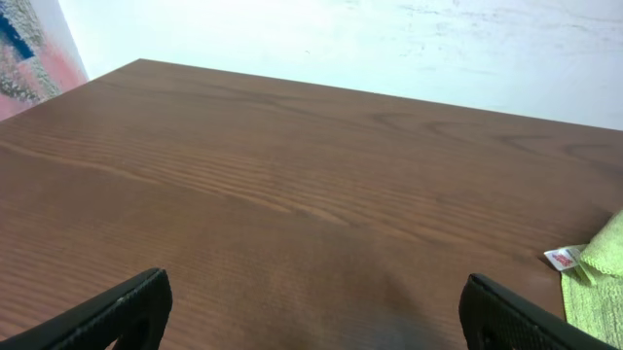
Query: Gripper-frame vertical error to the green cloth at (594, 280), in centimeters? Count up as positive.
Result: -13.9
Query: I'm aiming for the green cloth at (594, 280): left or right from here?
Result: right
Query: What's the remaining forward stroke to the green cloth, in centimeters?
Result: 14.3
